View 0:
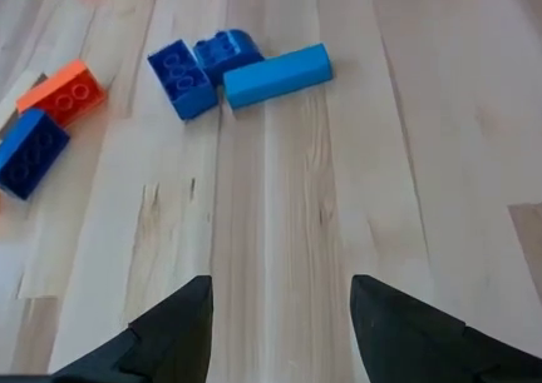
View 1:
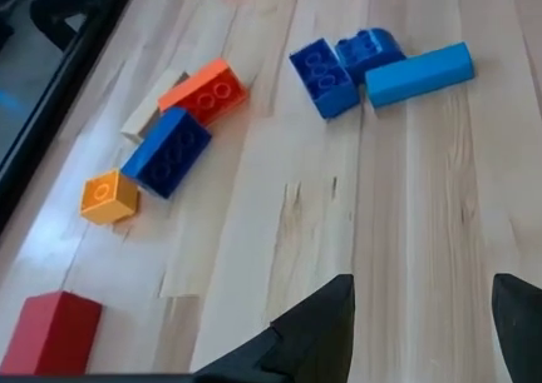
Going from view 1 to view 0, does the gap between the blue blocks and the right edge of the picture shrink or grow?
grow
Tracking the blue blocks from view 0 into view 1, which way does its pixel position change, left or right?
right
